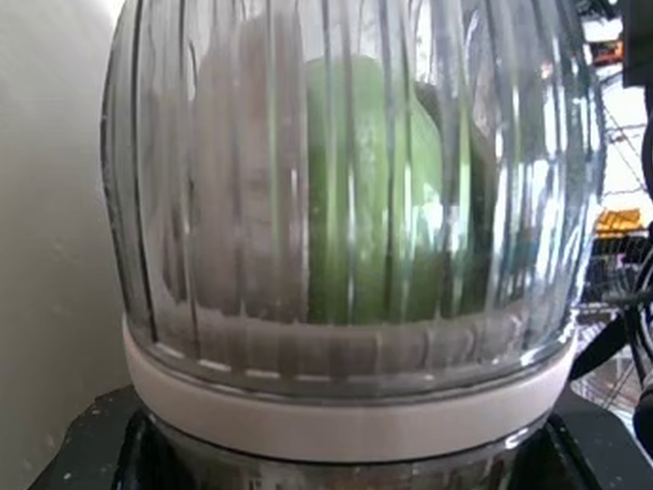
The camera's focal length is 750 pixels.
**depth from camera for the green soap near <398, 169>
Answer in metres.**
Approximately 0.057 metres.

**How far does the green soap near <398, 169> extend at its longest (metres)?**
About 0.020 metres, I think.

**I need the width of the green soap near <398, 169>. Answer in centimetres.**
roughly 1.0 centimetres

